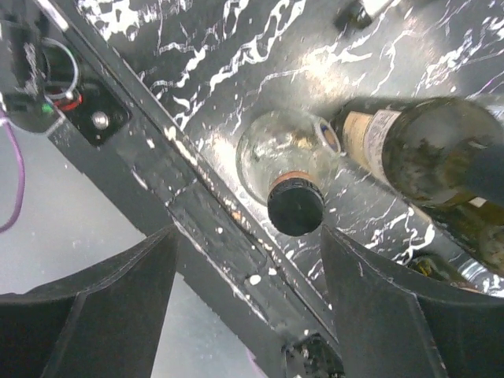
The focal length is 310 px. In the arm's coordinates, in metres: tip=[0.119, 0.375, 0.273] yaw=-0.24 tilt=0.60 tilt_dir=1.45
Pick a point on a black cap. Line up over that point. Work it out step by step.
Black cap: at (294, 200)
Going straight down, the gripper lands at: (266, 153)
Offset right in the picture ≈ 0.022 m
Offset up in the picture ≈ 0.016 m (as if seen from straight overhead; perspective puts the point's pixel below the landing spot)
Picture right, in the arm's axes = (cos(yaw), sin(yaw)) = (cos(-0.24), sin(-0.24)) = (0.971, -0.238)
Picture up, in the arm's axes = (-sin(yaw), cos(yaw)) = (0.238, 0.971)
Move = offset right * picture right + offset up * picture up = 0.022 * (0.971, -0.238) + 0.016 * (0.238, 0.971) = (0.025, 0.010) m
Goal = tip + move = (0.119, 0.375) + (0.025, 0.010) = (0.144, 0.385) m
Distance to move = sqrt(0.025^2 + 0.010^2) = 0.027 m
Lined up to begin with (within 0.02 m)? 0.027 >= 0.02, so no
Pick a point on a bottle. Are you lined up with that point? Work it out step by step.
Bottle: at (431, 265)
Going straight down, the gripper lands at: (266, 153)
Offset right in the picture ≈ 0.217 m
Offset up in the picture ≈ -0.136 m
Picture right, in the arm's axes = (cos(yaw), sin(yaw)) = (cos(-0.24), sin(-0.24)) = (0.971, -0.238)
Picture up, in the arm's axes = (-sin(yaw), cos(yaw)) = (0.238, 0.971)
Move = offset right * picture right + offset up * picture up = 0.217 * (0.971, -0.238) + (-0.136) * (0.238, 0.971) = (0.178, -0.184) m
Goal = tip + move = (0.119, 0.375) + (0.178, -0.184) = (0.297, 0.191) m
Distance to move = sqrt(0.178^2 + (-0.184)^2) = 0.256 m
Lined up (within 0.02 m)? 0.256 >= 0.02, so no
